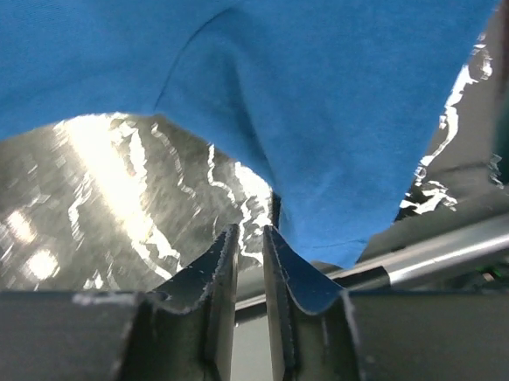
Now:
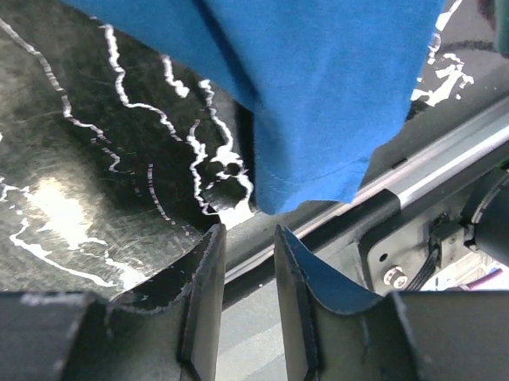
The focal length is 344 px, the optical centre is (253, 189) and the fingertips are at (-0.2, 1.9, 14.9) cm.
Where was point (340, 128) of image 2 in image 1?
[337, 218]
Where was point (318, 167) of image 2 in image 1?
[318, 240]
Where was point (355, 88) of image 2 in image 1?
[351, 196]
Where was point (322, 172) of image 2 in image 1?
[323, 244]
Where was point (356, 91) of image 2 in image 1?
[351, 198]
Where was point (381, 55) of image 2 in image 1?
[375, 177]
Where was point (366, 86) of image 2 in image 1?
[360, 195]
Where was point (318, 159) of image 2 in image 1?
[318, 235]
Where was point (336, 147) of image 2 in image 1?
[333, 230]
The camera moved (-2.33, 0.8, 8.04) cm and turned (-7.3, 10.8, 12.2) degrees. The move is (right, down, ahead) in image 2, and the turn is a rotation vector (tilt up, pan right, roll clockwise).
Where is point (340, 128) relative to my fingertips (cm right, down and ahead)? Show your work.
In image 1: (337, 218)
Lens distortion: small
Corrected for the turn = (337, 218) rotated by (7.3, -10.8, -12.2) degrees = (270, 163)
Disparity in x = 270 − 340 = -70 px
Pixels from centre = 270 − 253 = 17 px
Depth = (focal length × move right − pixels from centre × move ahead) / disparity = (344 × (-2.33) − 17 × 8.04) / (-70) = (-801.52 − 136.68) / (-70) = -938.2 / (-70) = 13.4 cm
Right of the camera = (x − centre x) × depth / focal length = (340 − 253) × 13.4 / 344 = 3.4 cm
Down from the camera = (y − centre y) × depth / focal length = (128 − 189) × 13.4 / 344 = -2.4 cm
Offset = (right, down, depth) − fingertips = (3.4, -2.4, 13.4) − (-0.2, 1.9, 14.9) = (3.6, -4.3, -1.5) cm
Between the fingers? no
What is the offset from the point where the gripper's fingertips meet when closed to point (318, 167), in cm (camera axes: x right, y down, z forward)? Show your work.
In image 1: (318, 240)
Lens distortion: small
Corrected for the turn = (318, 240) rotated by (7.3, -10.8, -12.2) degrees = (257, 188)
Disparity in x = 257 − 318 = -61 px
Pixels from centre = 257 − 253 = 4 px
Depth = (focal length × move right − pixels from centre × move ahead) / disparity = (344 × (-2.33) − 4 × 8.04) / (-61) = (-801.52 − 32.16) / (-61) = -833.68 / (-61) = 13.7 cm
Right of the camera = (x − centre x) × depth / focal length = (318 − 253) × 13.7 / 344 = 2.6 cm
Down from the camera = (y − centre y) × depth / focal length = (167 − 189) × 13.7 / 344 = -0.9 cm
Offset = (right, down, depth) − fingertips = (2.6, -0.9, 13.7) − (-0.2, 1.9, 14.9) = (2.8, -2.8, -1.2) cm
Between the fingers? no
